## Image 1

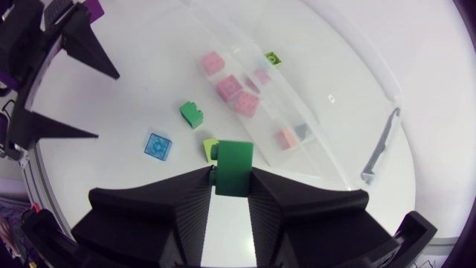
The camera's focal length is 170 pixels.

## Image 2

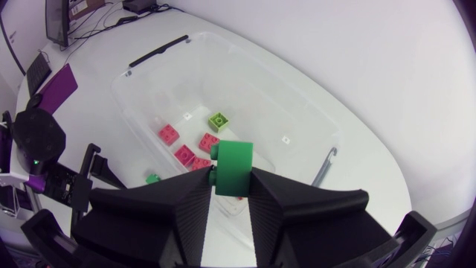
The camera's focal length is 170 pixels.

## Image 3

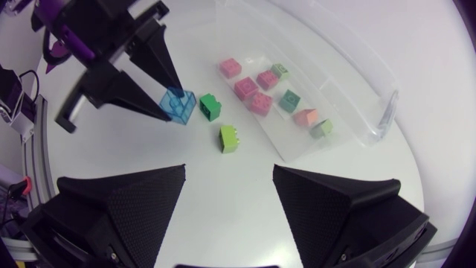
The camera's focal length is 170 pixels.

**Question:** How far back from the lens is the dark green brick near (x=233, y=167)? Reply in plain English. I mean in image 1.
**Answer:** As far as I can tell, the dark green brick near (x=233, y=167) is 0.093 m from the camera.

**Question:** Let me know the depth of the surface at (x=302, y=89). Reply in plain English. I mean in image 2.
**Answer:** The camera sees the surface at (x=302, y=89) at a depth of 0.471 m.

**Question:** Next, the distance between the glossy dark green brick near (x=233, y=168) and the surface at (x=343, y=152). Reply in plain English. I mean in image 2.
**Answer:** A string stretched from the glossy dark green brick near (x=233, y=168) to the surface at (x=343, y=152) would measure 0.424 m.

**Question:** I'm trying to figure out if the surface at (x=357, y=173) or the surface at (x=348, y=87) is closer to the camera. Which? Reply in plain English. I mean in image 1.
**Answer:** Of the surface at (x=357, y=173) and the surface at (x=348, y=87), the camera is closer to the surface at (x=357, y=173).

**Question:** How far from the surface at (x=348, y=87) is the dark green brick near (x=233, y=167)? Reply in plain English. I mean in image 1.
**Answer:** distance from the dark green brick near (x=233, y=167) to the surface at (x=348, y=87) is roughly 0.406 m

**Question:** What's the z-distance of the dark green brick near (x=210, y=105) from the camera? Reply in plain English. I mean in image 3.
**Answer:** In camera coordinates, the dark green brick near (x=210, y=105) has a depth of 0.255 m.

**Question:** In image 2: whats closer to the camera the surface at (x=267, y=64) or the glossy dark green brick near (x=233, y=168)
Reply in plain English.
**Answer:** Comparing the surface at (x=267, y=64) and the glossy dark green brick near (x=233, y=168), the smaller distance from the camera belongs to the glossy dark green brick near (x=233, y=168).

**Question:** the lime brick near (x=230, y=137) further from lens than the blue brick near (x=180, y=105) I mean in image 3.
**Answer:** yes

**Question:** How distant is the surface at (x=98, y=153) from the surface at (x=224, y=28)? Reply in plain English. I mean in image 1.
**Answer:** A string stretched from the surface at (x=224, y=28) to the surface at (x=98, y=153) would measure 0.279 m.

